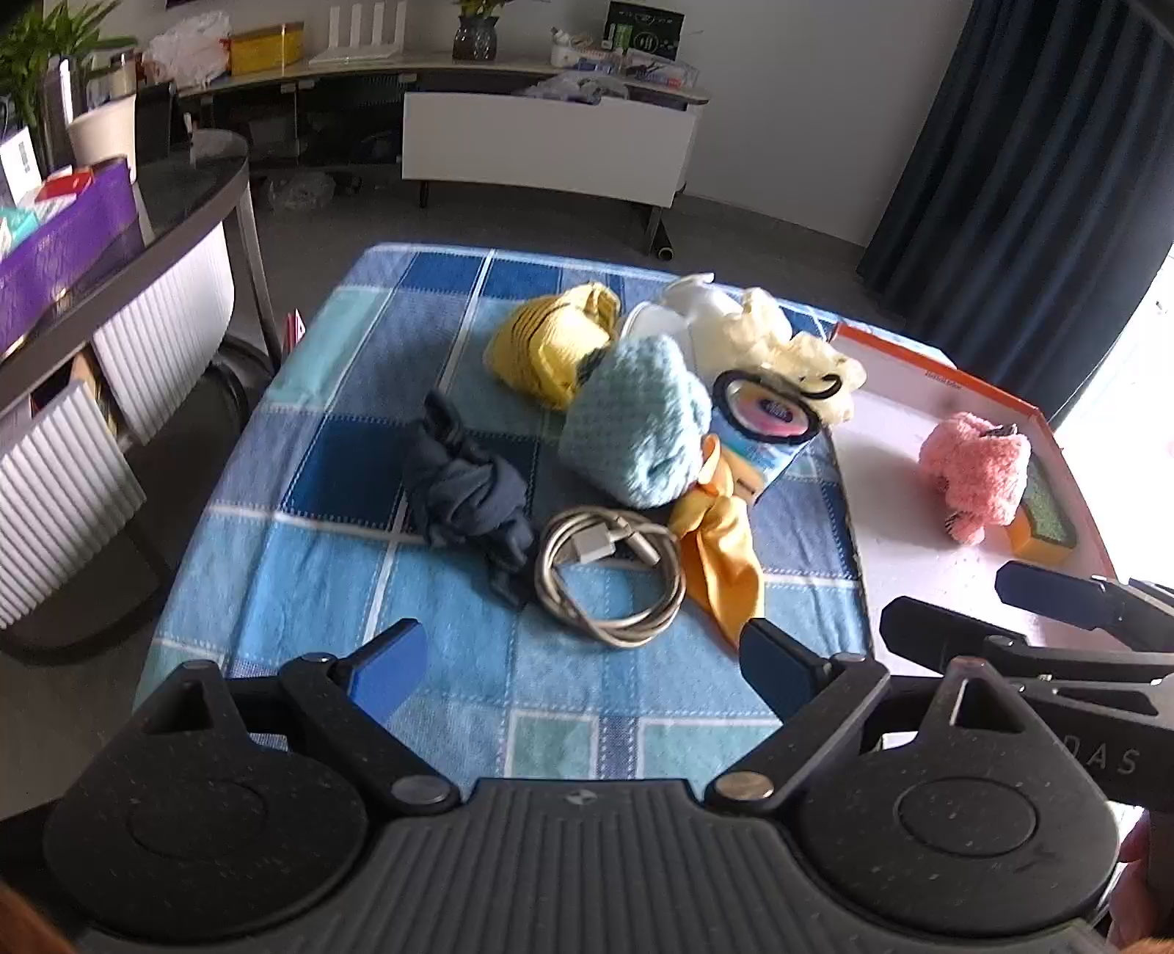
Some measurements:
Would the gripper, opening to 4 centimeters, be wide enough for the fluffy light-blue plush toy? True or false?
false

Compared with the yellow cloth near 536,352, is the orange-rimmed box near 907,555 further right or left in the photo?
right

Imagine sliding the fluffy light-blue plush toy near 637,419 to where the yellow cloth near 536,352 is: how far left/right, up/down and forward/back does it go, by the camera's axes? [centimetres]
4.6 centimeters left, 4.0 centimeters up, 4.1 centimeters forward

in the picture, is the orange-rimmed box near 907,555 down or up relative to the yellow cloth near 536,352?
down

